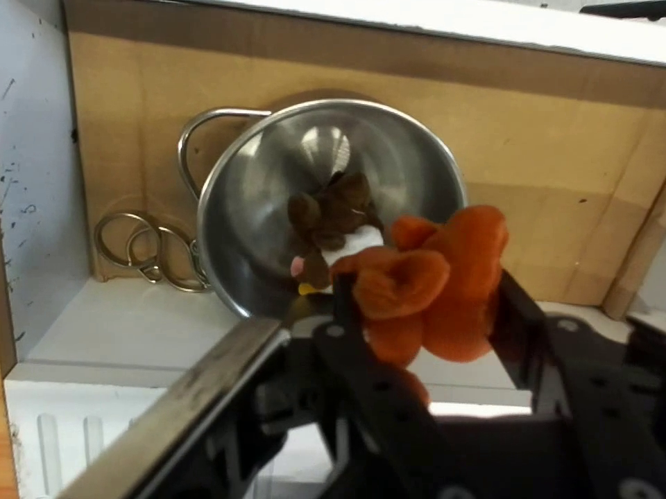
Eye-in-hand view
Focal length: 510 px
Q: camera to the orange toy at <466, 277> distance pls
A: 15.1 cm
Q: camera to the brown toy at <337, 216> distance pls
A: 23.5 cm
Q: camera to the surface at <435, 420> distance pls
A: 8.9 cm
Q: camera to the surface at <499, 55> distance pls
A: 24.9 cm
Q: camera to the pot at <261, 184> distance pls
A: 24.0 cm
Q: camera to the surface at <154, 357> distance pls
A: 22.3 cm
